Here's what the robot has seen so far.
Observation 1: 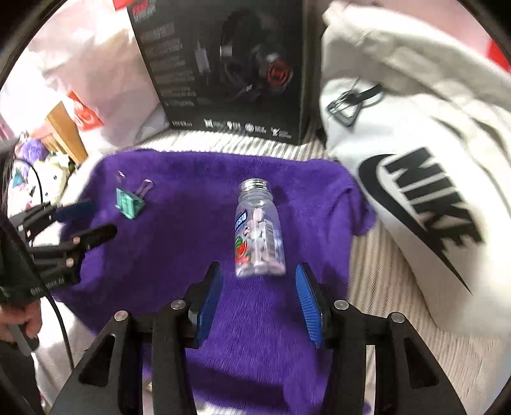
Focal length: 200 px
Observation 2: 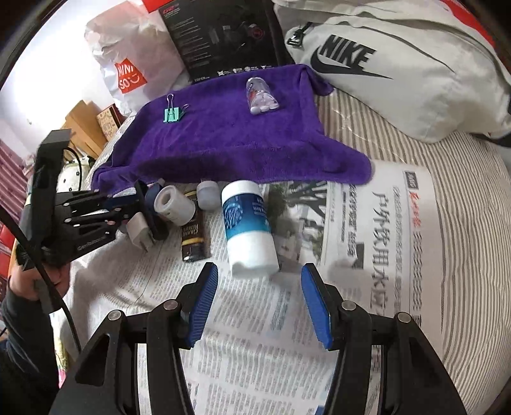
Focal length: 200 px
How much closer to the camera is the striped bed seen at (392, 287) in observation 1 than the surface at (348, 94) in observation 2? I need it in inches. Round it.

4 in.

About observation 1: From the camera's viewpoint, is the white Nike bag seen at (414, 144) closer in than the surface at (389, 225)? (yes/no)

Yes.

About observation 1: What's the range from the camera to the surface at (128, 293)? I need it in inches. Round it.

6 in.

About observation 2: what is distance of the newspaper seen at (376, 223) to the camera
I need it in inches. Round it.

6 in.

